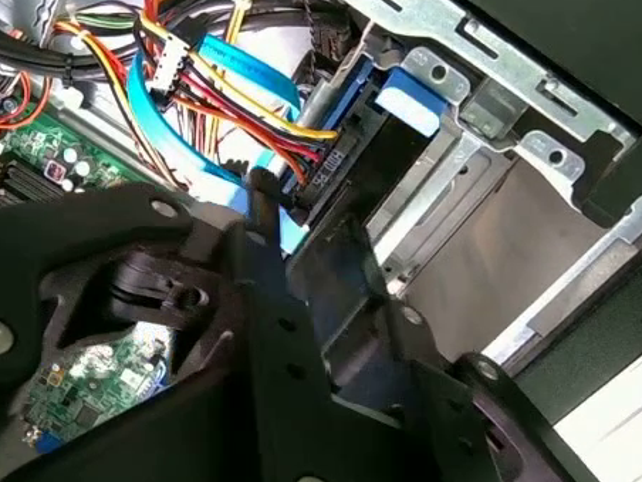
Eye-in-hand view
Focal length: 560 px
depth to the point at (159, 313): 107 millimeters
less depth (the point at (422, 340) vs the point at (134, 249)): The point at (134, 249)
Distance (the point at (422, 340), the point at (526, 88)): 61 millimeters
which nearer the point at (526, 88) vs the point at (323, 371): The point at (323, 371)
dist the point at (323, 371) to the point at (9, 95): 288 millimeters
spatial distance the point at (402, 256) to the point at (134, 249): 249 millimeters
